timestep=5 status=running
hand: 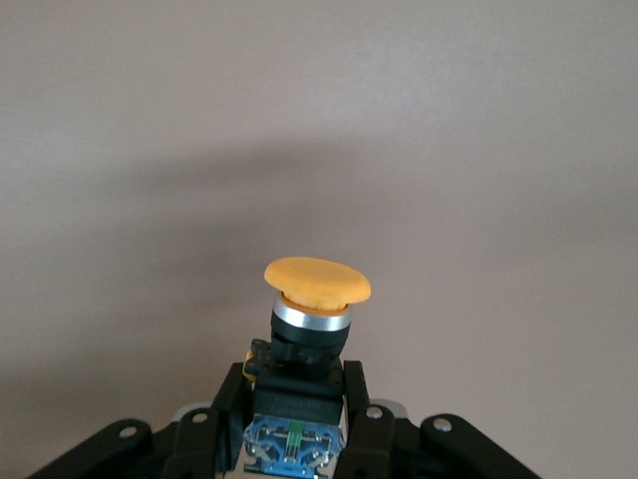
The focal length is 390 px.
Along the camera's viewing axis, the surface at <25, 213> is 36 cm out.
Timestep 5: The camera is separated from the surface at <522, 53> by 31 cm.
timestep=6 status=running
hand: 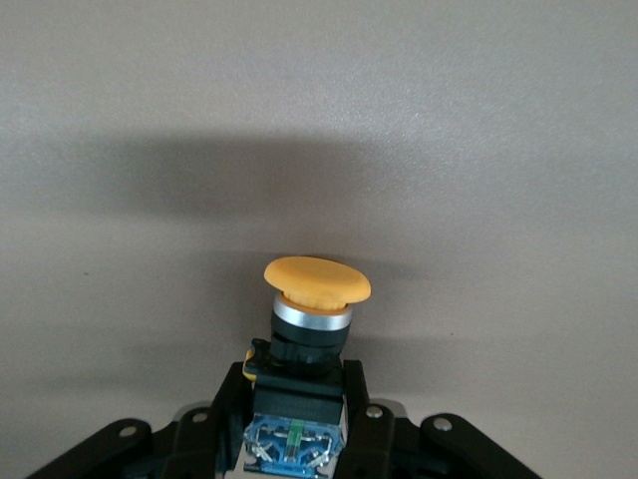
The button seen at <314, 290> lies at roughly 13 cm from the camera.
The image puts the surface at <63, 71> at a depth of 14 cm.
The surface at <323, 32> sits 13 cm from the camera.
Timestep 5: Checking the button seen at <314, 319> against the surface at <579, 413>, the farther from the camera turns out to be the surface at <579, 413>.
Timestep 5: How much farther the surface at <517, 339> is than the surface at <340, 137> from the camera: 6 cm.
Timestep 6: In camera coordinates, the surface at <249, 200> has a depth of 15 cm.
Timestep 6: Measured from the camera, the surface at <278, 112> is 14 cm away.
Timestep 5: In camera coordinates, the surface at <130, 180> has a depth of 35 cm.
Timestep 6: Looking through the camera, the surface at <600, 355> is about 16 cm away.
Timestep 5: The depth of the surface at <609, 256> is 36 cm.
